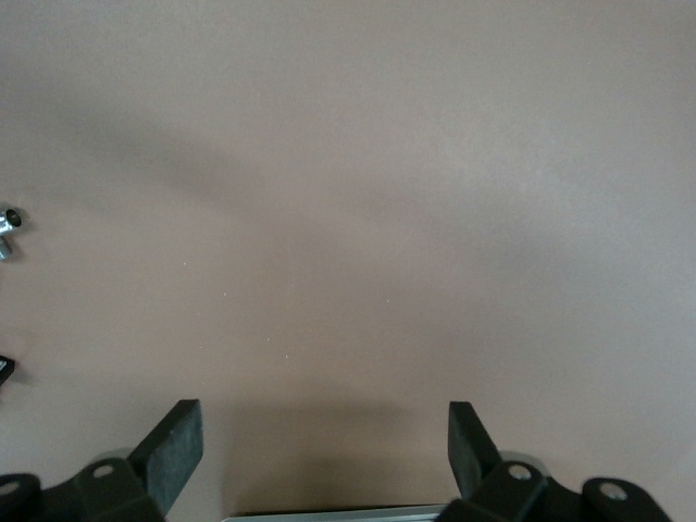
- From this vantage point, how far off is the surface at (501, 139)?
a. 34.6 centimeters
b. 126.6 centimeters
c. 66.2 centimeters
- a.
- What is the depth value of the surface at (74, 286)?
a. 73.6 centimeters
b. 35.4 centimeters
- b.
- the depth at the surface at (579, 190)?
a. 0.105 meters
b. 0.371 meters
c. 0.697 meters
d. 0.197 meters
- b.
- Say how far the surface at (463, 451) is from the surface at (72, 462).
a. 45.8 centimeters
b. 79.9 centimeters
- a.
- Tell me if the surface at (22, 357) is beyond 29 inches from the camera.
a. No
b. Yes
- a.
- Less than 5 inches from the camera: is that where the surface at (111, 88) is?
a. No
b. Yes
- a.
